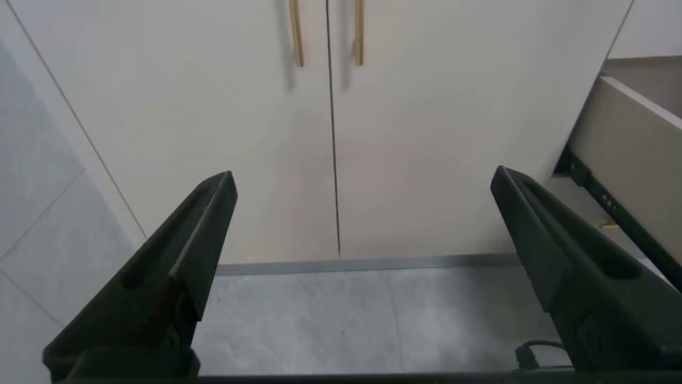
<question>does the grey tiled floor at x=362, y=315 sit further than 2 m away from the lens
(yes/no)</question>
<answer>no</answer>
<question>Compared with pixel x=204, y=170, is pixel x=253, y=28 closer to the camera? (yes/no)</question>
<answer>yes</answer>
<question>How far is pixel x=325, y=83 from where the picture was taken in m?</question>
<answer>around 0.499 m</answer>
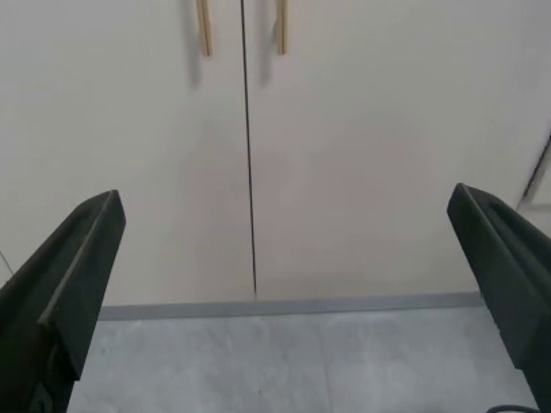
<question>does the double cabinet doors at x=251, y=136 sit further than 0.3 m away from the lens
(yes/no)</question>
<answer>yes</answer>
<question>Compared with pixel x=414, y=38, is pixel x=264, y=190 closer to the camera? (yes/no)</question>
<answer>no</answer>
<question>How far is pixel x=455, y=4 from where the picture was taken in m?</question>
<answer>around 0.476 m</answer>
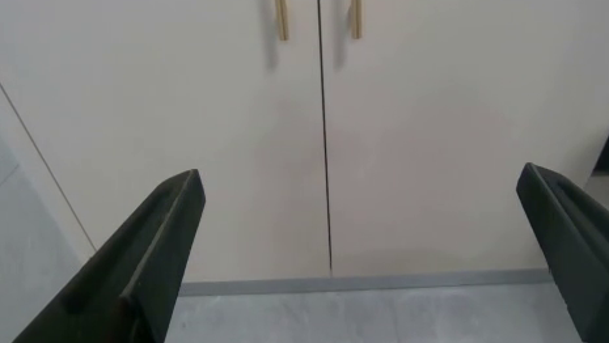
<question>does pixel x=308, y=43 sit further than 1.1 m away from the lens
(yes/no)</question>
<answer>no</answer>
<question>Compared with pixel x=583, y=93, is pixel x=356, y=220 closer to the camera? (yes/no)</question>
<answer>no</answer>
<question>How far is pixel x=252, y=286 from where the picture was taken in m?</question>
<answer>around 0.845 m</answer>
